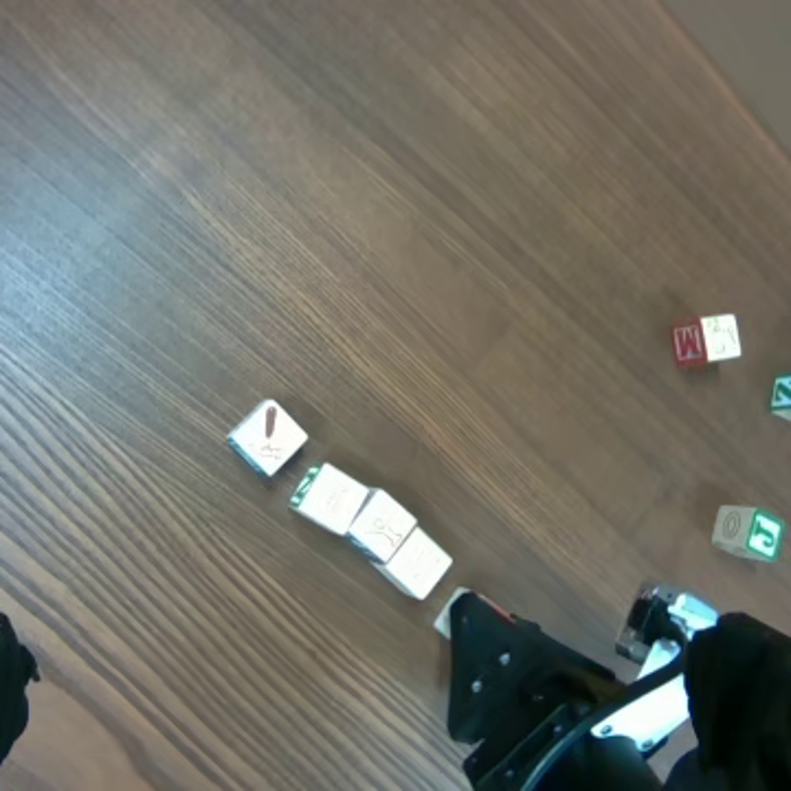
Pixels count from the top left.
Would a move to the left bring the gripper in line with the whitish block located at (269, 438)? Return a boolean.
true
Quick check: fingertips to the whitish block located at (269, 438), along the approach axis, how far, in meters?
about 0.263 m
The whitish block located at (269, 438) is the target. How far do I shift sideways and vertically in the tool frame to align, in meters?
0.054 m left, 0.116 m down
